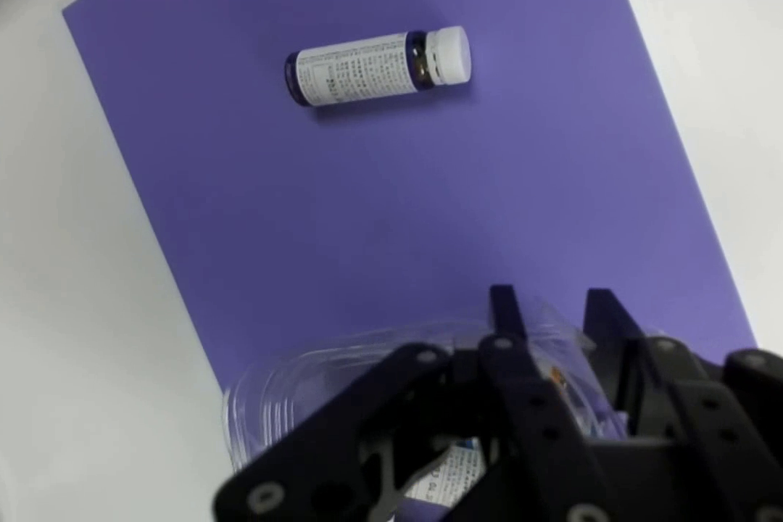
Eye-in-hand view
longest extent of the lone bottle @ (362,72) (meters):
0.081
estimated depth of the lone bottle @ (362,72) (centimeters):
22.3
